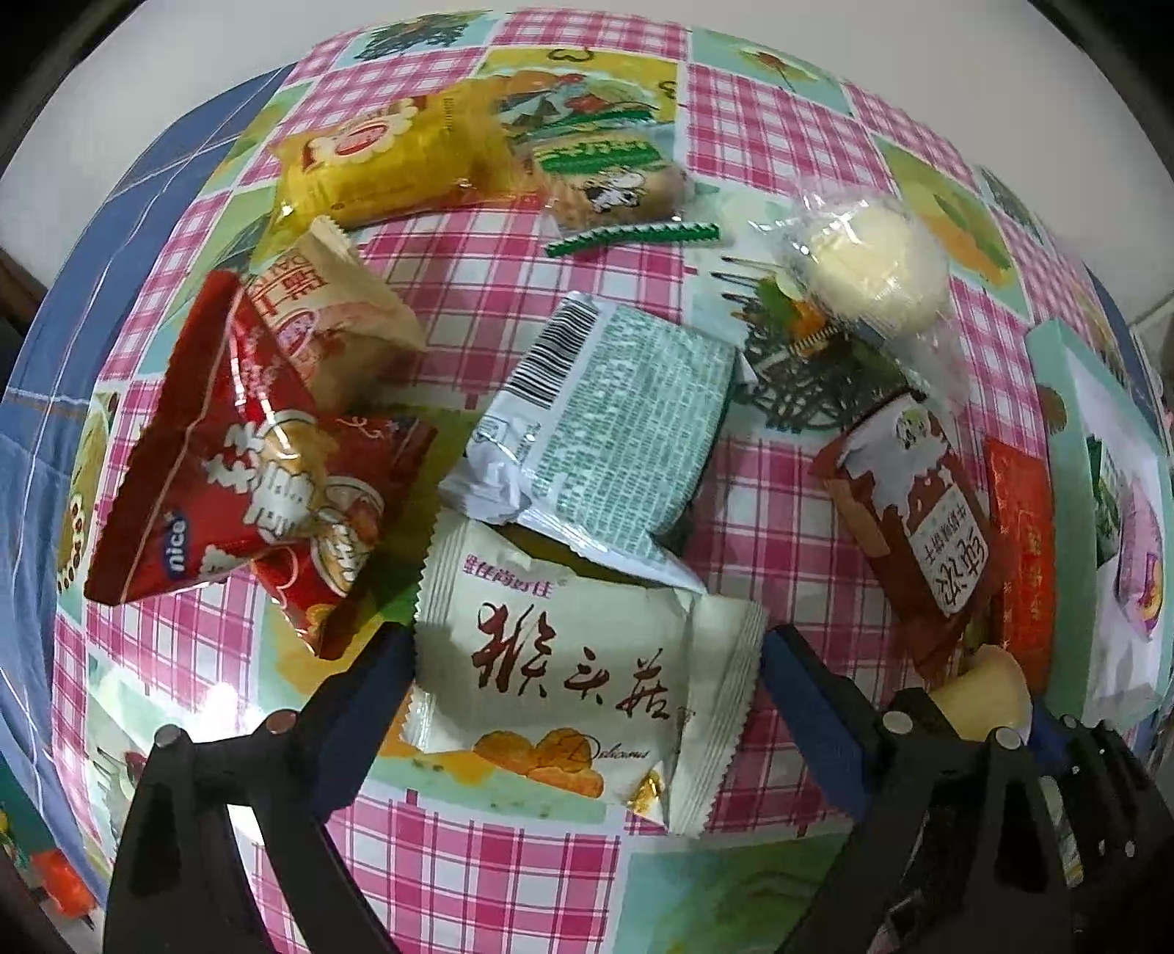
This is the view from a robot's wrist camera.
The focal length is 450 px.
- With a gradient filter shading the lower part of the frame, which of the round white bun or the pale green packet at (624,434) receives heavier shading?
- The pale green packet
- Does moving the round white bun to the image centre require increasing its x-coordinate?
- No
- If the round white bun were turned to face the pale green packet at (624,434), would it be facing to the left or right in the photo?
- Left
- If this camera image were flipped horizontally once, which side of the yellow packet at (388,158) would the pale green packet at (624,434) be on: left or right?
- Left
- When a scanner sweeps this picture from top to bottom, does it reach the round white bun later than the pale green packet at (624,434)?
- No
- If the two objects switched spots, which would shift right in the camera's view, the white packet at (579,668) or the yellow packet at (388,158)?
- The yellow packet
